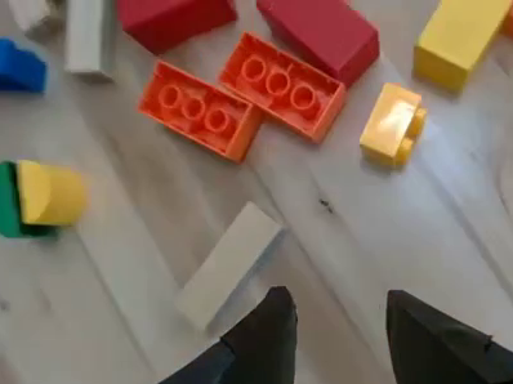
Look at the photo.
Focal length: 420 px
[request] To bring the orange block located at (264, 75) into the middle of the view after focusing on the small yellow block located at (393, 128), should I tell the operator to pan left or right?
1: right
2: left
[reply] 2
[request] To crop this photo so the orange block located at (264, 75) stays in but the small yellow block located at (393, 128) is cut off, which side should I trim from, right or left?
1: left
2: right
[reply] 2
